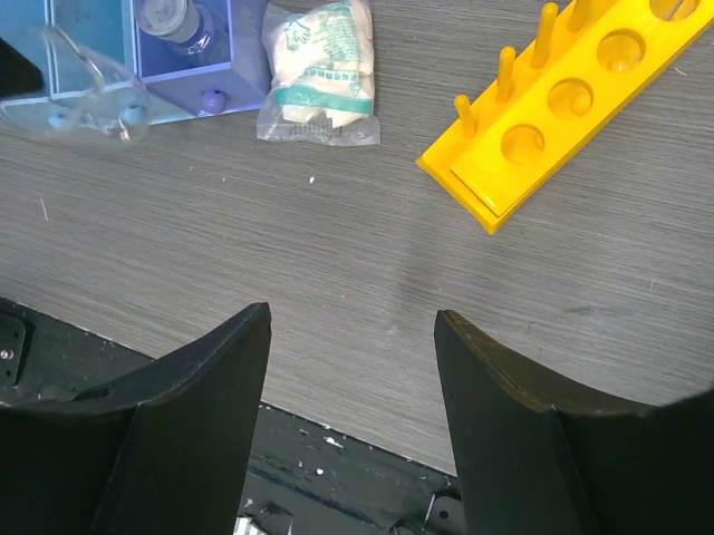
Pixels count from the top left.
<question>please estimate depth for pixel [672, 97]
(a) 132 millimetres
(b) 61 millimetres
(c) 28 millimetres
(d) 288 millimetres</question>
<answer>(d)</answer>
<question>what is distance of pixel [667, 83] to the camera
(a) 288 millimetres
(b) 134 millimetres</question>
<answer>(a)</answer>
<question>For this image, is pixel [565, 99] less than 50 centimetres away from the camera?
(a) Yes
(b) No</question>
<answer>(a)</answer>
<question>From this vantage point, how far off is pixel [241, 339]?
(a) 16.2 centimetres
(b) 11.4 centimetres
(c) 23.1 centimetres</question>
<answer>(b)</answer>
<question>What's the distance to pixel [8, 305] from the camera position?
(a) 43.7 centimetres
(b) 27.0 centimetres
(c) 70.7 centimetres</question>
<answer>(a)</answer>
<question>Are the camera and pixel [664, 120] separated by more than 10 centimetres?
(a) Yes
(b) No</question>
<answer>(a)</answer>
